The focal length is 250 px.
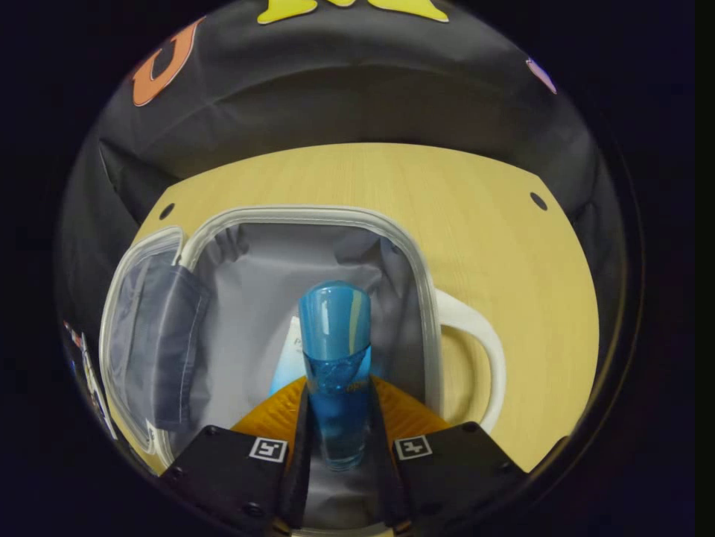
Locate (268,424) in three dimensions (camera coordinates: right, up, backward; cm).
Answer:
(-3.8, -7.7, -8.1)

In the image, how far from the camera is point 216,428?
6.4 centimetres

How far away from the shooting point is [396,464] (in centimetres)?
5.7

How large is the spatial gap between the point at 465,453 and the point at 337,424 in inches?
3.03

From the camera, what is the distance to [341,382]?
11.3 centimetres

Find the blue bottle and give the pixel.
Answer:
(335, 350)

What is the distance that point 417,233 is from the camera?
338 mm

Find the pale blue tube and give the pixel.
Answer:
[287, 362]

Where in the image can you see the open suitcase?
[307,216]

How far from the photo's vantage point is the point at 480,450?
55mm

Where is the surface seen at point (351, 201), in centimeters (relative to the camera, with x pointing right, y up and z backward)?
(-0.7, 12.5, -38.6)

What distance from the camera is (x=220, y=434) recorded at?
6.1 cm

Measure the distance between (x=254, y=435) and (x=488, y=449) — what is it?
9.0cm

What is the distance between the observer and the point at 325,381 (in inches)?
4.43

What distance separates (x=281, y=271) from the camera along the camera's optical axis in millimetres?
244

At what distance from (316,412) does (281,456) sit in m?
0.057
